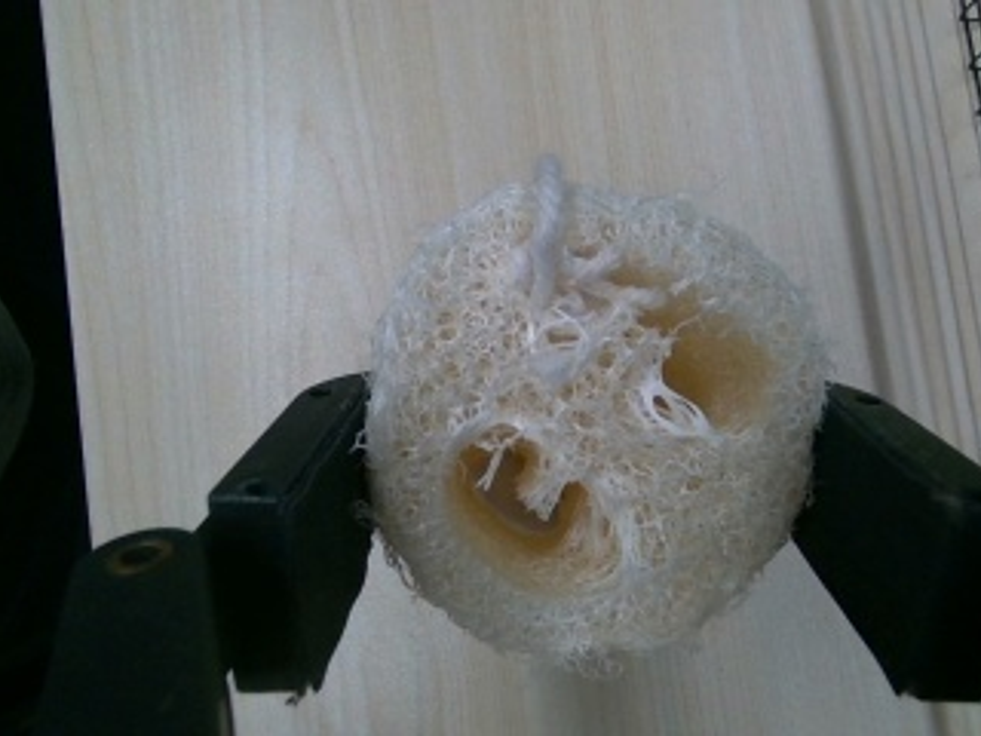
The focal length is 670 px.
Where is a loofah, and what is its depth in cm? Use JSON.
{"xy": [596, 391], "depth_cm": 6.7}
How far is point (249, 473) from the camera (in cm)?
6.8
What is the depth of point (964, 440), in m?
0.170
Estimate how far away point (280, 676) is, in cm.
6.9
